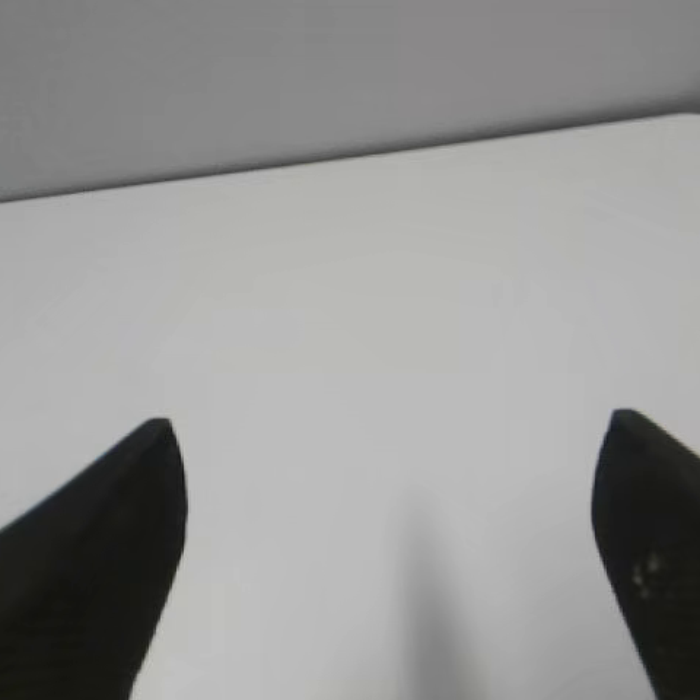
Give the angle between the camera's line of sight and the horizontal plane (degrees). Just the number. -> 64
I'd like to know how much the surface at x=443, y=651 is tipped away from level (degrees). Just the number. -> 0
